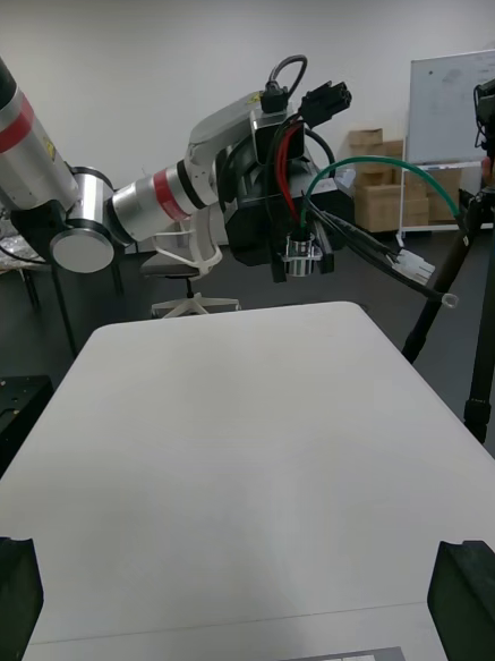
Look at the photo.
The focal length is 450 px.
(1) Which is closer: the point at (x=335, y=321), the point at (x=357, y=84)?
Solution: Should be the point at (x=335, y=321).
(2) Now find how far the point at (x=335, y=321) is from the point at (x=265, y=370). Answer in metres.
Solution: 0.30 meters or so.
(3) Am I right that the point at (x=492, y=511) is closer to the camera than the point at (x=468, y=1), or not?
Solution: yep
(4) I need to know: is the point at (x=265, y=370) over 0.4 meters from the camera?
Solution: yep
